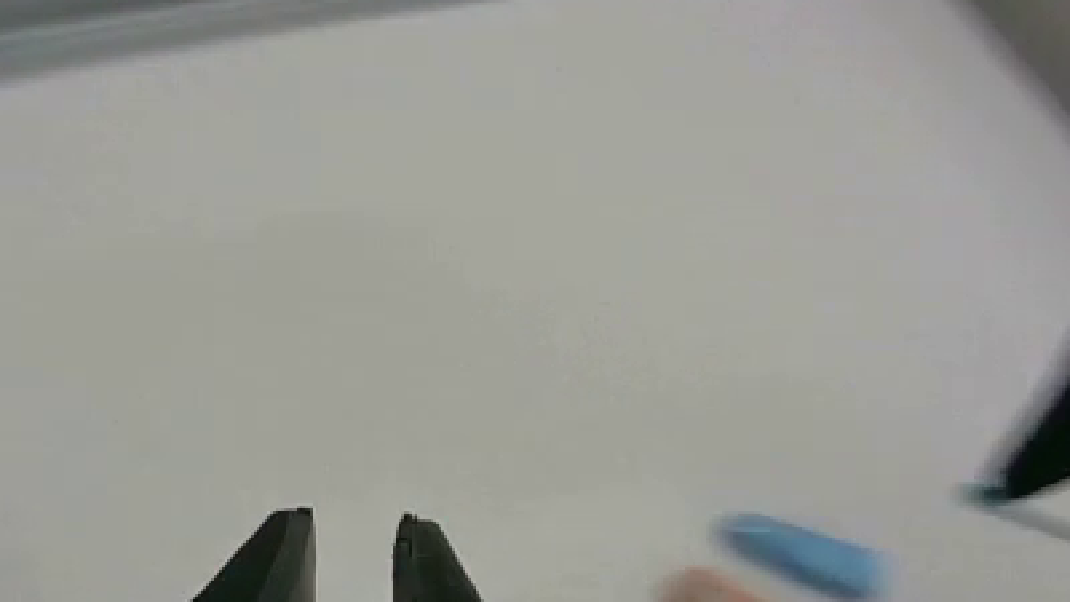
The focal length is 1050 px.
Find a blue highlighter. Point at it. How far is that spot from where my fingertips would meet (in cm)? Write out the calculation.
Where the fingertips would meet: at (347, 541), depth: about 14.9 cm
Blue highlighter: at (822, 563), depth: about 53.5 cm
Forward = object depth - fingertip depth = 53.5 - 14.9 = 38.6 cm
Right of the fingertips: about 22.6 cm
Down from the fingertips: about 6.0 cm
Distance = sqrt(forward^2 + right^2 + down^2) = sqrt(38.6^2 + 22.6^2 + 6.0^2) = 45.1 cm
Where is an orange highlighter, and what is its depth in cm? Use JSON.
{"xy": [702, 597], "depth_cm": 50.8}
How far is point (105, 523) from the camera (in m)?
0.465
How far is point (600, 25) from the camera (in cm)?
70.8
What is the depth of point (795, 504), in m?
0.562
